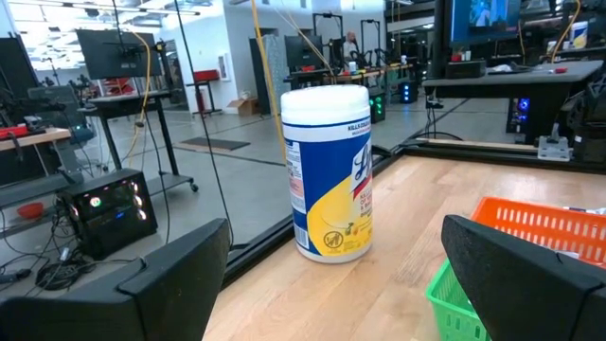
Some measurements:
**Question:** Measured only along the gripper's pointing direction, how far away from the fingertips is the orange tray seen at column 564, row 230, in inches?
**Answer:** 8.5

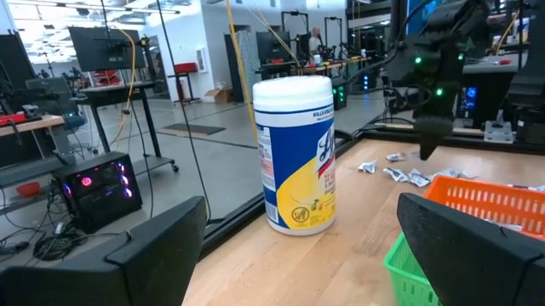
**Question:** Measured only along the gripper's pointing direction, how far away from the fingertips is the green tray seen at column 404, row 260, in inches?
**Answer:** 5.2

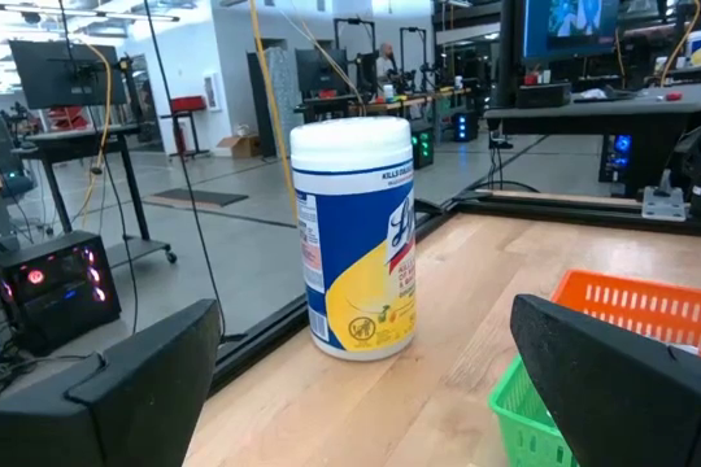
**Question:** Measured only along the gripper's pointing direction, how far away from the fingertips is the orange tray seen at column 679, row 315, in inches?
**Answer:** 8.5

